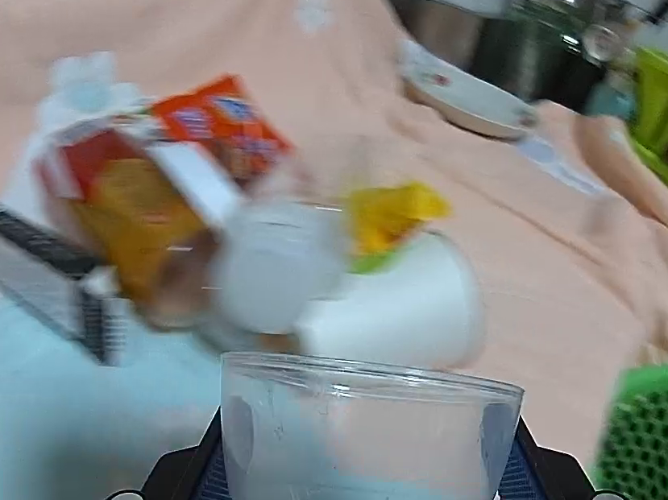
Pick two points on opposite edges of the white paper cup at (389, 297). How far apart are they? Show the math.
Real size ≈ 7.0 cm
Edges: (334, 293), (481, 305)
Size in pixels = √((481 − 334)² + (305 − 293)²) = 147 px
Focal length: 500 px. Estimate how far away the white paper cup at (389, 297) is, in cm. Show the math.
Depth = focal length × real size ÷ size in pixels = 500 × 7.0 ÷ 147 = 23.8 cm
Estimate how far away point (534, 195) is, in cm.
45.4
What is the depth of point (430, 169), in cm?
44.2
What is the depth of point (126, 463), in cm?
18.8
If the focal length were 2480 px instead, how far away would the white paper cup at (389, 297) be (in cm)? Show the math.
Depth = focal length × real size ÷ size in pixels = 2480 × 7.0 ÷ 147 = 118.1 cm
